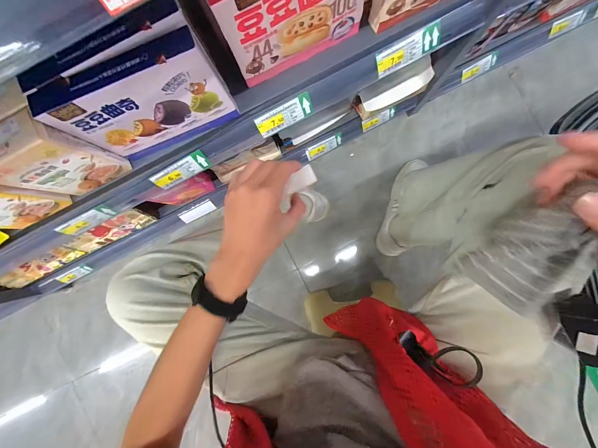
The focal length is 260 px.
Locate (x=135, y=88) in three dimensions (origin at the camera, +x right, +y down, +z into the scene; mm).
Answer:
(-175, -145, 278)

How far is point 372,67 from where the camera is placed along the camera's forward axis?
16.25 inches

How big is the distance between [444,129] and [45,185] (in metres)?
0.93

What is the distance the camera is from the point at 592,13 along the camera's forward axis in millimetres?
683

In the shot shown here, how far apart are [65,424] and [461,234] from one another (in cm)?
135.9

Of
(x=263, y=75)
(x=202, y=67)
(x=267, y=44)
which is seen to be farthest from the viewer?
(x=263, y=75)

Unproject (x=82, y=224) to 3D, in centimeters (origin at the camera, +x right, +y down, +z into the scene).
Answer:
(-37.2, 0.0, 44.7)

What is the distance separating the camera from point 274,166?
30.4 centimetres

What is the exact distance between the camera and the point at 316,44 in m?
0.38

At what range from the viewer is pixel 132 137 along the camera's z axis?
353mm

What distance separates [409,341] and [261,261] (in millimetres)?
225

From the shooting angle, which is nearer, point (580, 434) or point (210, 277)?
point (210, 277)

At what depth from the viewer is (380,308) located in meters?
0.41

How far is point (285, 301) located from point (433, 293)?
54.2 centimetres

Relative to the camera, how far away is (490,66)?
0.68m

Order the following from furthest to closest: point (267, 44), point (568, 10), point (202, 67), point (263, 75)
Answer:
point (568, 10), point (263, 75), point (267, 44), point (202, 67)

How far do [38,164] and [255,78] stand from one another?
298mm

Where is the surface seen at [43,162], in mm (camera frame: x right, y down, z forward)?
(-299, -72, 306)

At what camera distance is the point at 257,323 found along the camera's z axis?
44.9cm

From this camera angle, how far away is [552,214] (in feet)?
0.67

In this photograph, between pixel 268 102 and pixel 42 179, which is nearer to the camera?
pixel 42 179

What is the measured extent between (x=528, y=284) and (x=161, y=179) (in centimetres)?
48.1

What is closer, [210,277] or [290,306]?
[210,277]
